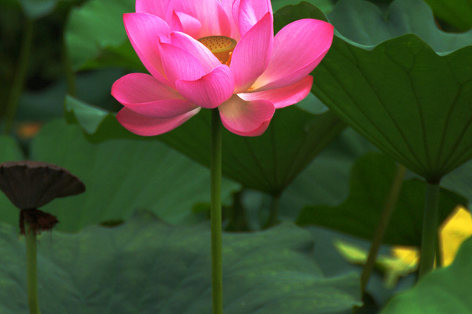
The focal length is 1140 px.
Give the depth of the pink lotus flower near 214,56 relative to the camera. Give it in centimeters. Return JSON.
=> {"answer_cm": 92.9}
